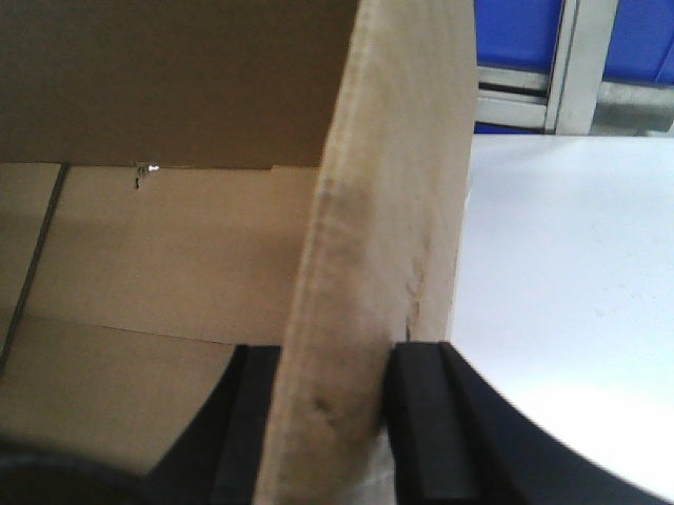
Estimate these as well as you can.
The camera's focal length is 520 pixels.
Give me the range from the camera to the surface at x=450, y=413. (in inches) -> 3.3 in or so.
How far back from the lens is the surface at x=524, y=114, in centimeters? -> 73.9 cm from the camera.
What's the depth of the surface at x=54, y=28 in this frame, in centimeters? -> It's roughly 26.4 cm from the lens.
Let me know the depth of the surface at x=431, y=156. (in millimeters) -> About 138 mm.
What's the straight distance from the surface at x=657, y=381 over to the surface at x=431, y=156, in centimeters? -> About 43.4 cm apart.
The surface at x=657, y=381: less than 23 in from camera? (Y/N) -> Y
